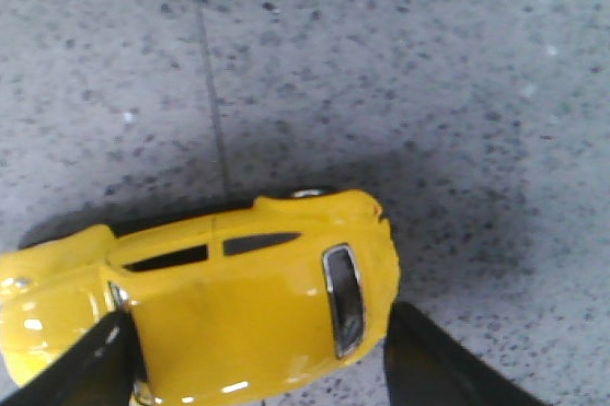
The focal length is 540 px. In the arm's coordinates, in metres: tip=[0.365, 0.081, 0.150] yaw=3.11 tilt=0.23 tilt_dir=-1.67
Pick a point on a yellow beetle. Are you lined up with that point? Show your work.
Yellow beetle: at (253, 301)
Where the gripper would land: (269, 349)
Offset right in the picture ≈ -0.003 m
Offset up in the picture ≈ 0.012 m
Picture right, in the arm's axes = (cos(yaw), sin(yaw)) = (cos(3.11), sin(3.11)) = (-1.000, 0.032)
Picture up, in the arm's axes = (-sin(yaw), cos(yaw)) = (-0.032, -1.000)
Move = offset right * picture right + offset up * picture up = -0.003 * (-1.000, 0.032) + 0.012 * (-0.032, -1.000) = (0.003, -0.012) m
Goal = tip + move = (0.365, 0.081) + (0.003, -0.012) = (0.368, 0.069) m
Distance to move = sqrt(0.003^2 + (-0.012)^2) = 0.012 m
Lined up (within 0.02 m)? 0.012 < 0.02, so yes
